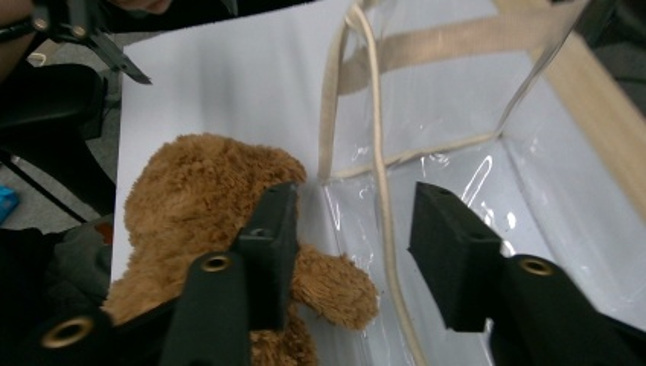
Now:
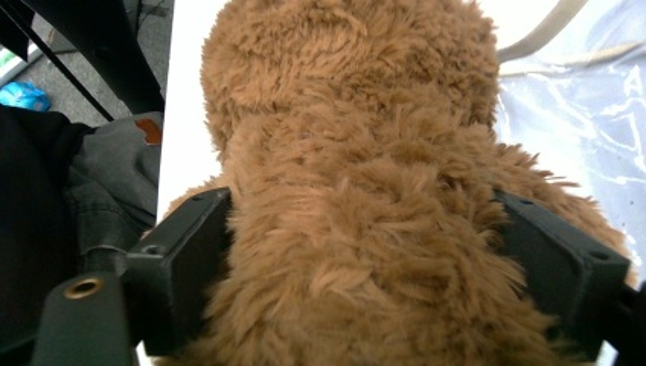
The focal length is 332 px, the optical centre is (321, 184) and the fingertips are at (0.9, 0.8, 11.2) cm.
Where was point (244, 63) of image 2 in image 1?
[141, 212]
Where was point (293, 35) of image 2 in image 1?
[161, 197]
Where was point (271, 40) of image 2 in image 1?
[152, 200]
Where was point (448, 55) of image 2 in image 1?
[240, 194]
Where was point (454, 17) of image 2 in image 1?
[247, 172]
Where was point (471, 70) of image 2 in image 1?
[257, 198]
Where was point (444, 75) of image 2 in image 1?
[237, 204]
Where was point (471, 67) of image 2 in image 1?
[257, 197]
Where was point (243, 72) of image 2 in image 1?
[140, 216]
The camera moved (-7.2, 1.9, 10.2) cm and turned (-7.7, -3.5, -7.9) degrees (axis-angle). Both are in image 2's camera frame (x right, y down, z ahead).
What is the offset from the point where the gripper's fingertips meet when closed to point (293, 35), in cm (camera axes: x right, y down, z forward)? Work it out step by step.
Same point in image 1: (161, 197)
Lens distortion: small
With the camera's turn undone = (161, 197) rotated by (7.7, 3.5, 7.9) degrees = (187, 132)
Parallax in x = 187 - 293 = -106 px
Pixels from centre = 187 - 321 = -134 px
Depth = (focal length · move right - pixels from centre · move ahead) / parallax = (332 · (-7.2) - (-134) · 10.2) / (-106) = (-2390.4 - (-1366.8)) / (-106) = -1023.6 / (-106) = 9.7 cm
Right of the camera = (x - centre x) · depth / focal length = (293 - 321) · 9.7 / 332 = -0.8 cm
Down from the camera = (y - centre y) · depth / focal length = (35 - 184) · 9.7 / 332 = -4.4 cm
Offset = (right, down, depth) - fingertips = (-0.8, -4.4, 9.7) - (0.9, 0.8, 11.2) = (-1.7, -5.2, -1.5) cm
If I closed now, would that point be between the fingertips? no
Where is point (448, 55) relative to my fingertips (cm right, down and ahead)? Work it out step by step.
Same point in image 1: (240, 194)
Lens distortion: small
With the camera's turn undone = (240, 194) rotated by (7.7, 3.5, 7.9) degrees = (263, 140)
Parallax in x = 263 - 448 = -185 px
Pixels from centre = 263 - 321 = -58 px
Depth = (focal length · move right - pixels from centre · move ahead) / parallax = (332 · (-7.2) - (-58) · 10.2) / (-185) = (-2390.4 - (-591.6)) / (-185) = -1798.8 / (-185) = 9.7 cm
Right of the camera = (x - centre x) · depth / focal length = (448 - 321) · 9.7 / 332 = 3.7 cm
Down from the camera = (y - centre y) · depth / focal length = (55 - 184) · 9.7 / 332 = -3.8 cm
Offset = (right, down, depth) - fingertips = (3.7, -3.8, 9.7) - (0.9, 0.8, 11.2) = (2.8, -4.6, -1.5) cm
If I closed now, would that point be between the fingertips? no
